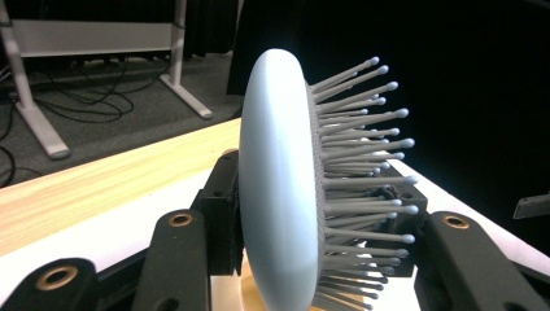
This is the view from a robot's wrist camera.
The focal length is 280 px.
Input: Determine whether the spot at pixel column 398, row 42 is located at a distance greater than 2 m from the camera.
Output: nope
Input: Find the distance between the spot at pixel column 36, row 44 and the camera. (in m) No need to be exact. Reply in plain English.
Output: From where the picture was taken, the spot at pixel column 36, row 44 is about 1.2 m away.
Input: Is the spot at pixel column 104, row 70 less than 3 m from the camera?
Output: yep
Input: The spot at pixel column 187, row 84 nearer to the lens than the spot at pixel column 284, row 27?
Output: nope
Input: Is the separation between the spot at pixel column 328, row 16 and the camera under 0.6 m?
Output: nope
